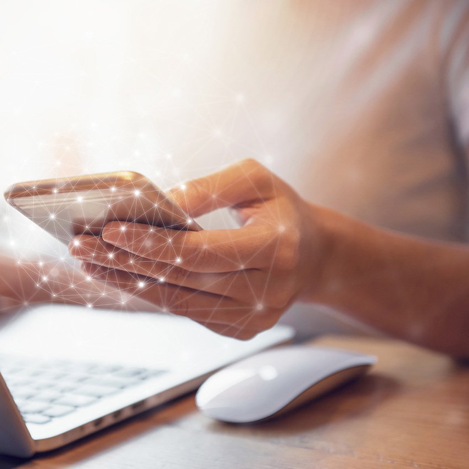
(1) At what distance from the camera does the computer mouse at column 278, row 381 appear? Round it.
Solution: 38 centimetres.
